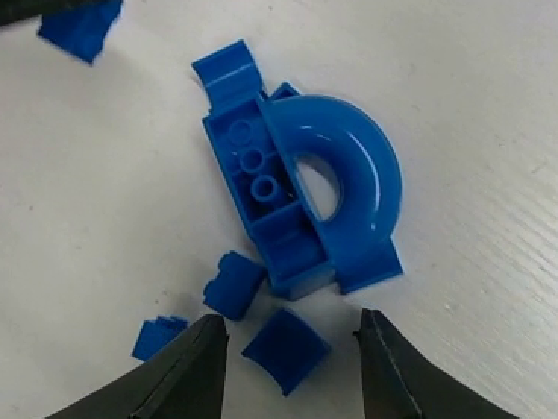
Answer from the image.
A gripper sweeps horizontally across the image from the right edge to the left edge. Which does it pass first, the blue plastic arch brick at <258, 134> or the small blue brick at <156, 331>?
the blue plastic arch brick
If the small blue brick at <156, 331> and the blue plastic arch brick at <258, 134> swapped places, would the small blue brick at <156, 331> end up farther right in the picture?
yes
